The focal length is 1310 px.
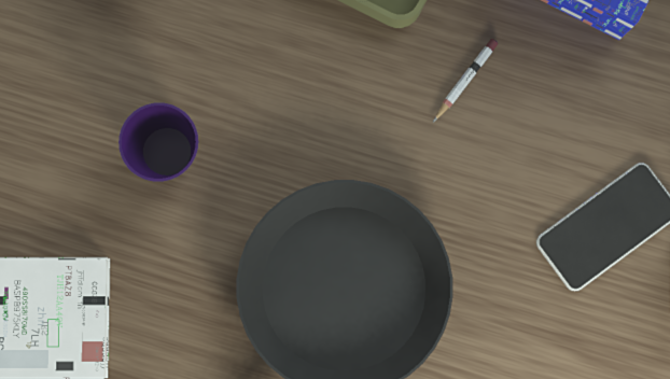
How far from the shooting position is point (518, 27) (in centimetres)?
153.0

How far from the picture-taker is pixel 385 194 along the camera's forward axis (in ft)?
4.82

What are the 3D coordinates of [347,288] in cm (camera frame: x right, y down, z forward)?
(1.4, 11.2, 149.2)

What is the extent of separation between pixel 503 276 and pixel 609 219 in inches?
5.40

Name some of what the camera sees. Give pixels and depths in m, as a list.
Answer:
- phone (608, 226): 1.498 m
- cup (158, 142): 1.506 m
- book (17, 318): 1.462 m

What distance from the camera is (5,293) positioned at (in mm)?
1465

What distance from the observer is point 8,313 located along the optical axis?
146.2 centimetres

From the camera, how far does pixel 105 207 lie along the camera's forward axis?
1502 mm

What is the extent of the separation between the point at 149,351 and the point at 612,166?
0.57 meters

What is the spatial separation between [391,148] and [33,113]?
1.355 ft

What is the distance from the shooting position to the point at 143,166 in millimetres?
1483

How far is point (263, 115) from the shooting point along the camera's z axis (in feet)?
4.97

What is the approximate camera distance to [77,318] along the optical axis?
57.59 inches

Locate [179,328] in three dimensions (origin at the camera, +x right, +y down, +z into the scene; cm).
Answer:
(-17.6, 15.8, 148.8)

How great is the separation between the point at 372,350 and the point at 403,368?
0.05m
